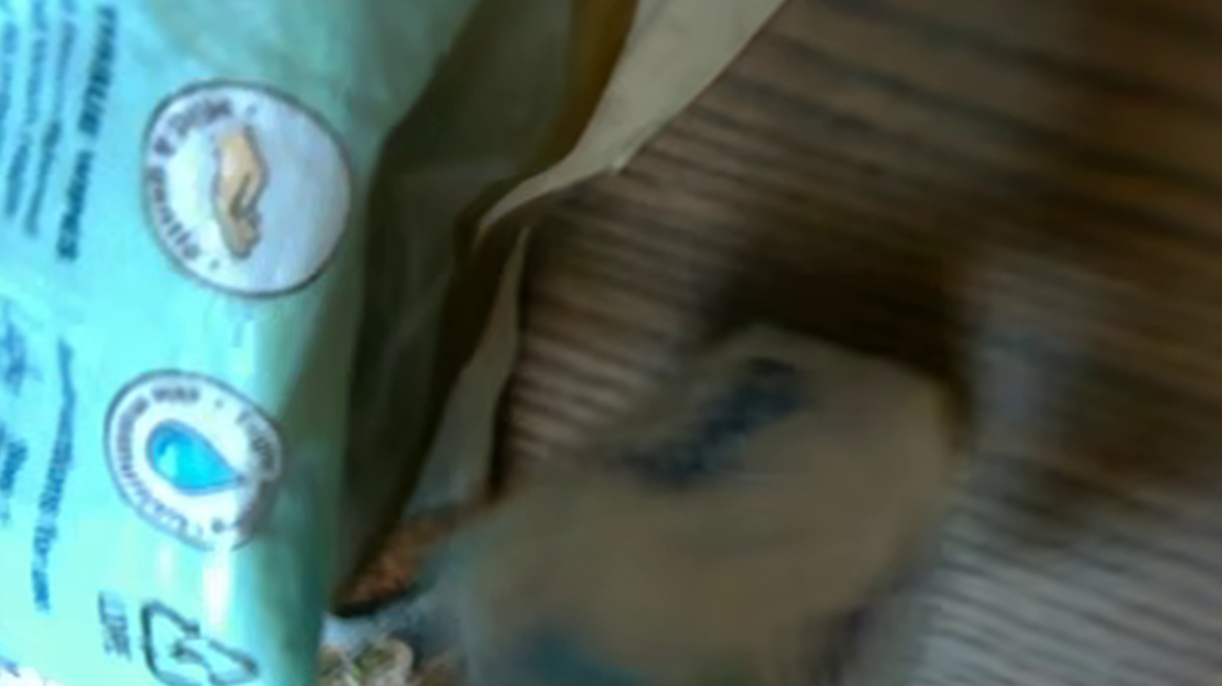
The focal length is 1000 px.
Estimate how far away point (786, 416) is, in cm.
8.4
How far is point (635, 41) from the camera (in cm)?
8.6
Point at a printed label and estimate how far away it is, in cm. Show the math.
Pixel: (195, 444)
Endpoints: (112, 403), (266, 506)
Apparent size = √((266 − 112)² + (506 − 403)²) = 185 px
Actual size ≈ 1.2 cm
Depth = focal length × actual size / apparent size = 1000 × 1.2 / 185 = 6.5 cm
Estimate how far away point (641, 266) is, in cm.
10.8
